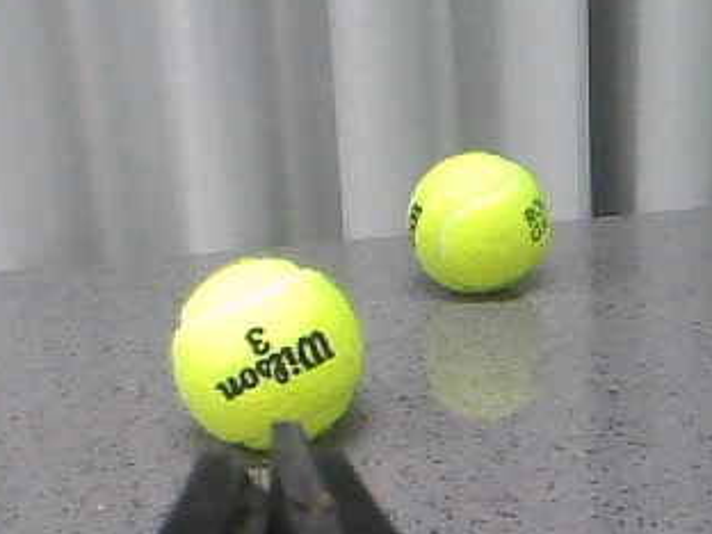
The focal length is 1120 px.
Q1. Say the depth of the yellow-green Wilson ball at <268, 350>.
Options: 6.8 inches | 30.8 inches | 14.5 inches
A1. 14.5 inches

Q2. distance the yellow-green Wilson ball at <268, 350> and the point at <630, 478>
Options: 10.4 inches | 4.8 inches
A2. 4.8 inches

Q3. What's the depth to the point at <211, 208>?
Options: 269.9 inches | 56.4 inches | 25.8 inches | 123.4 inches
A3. 25.8 inches

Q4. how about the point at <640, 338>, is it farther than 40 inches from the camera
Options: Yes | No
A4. No

